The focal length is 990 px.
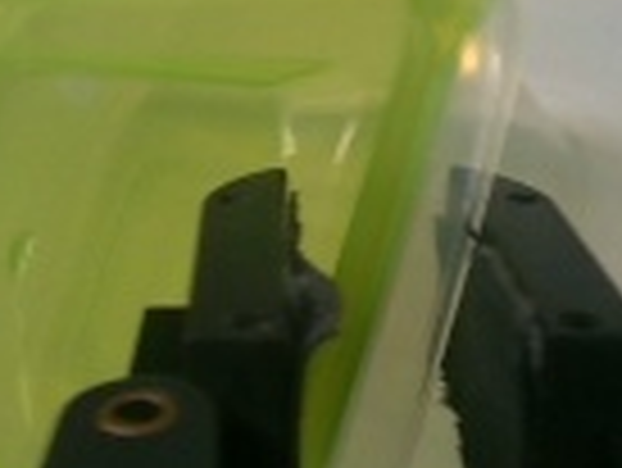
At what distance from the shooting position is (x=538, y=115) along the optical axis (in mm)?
150

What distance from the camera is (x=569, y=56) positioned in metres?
0.149

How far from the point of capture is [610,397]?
0.074 m

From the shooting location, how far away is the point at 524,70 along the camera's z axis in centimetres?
15.4

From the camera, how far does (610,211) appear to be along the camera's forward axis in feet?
0.450

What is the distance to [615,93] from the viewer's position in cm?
14.2
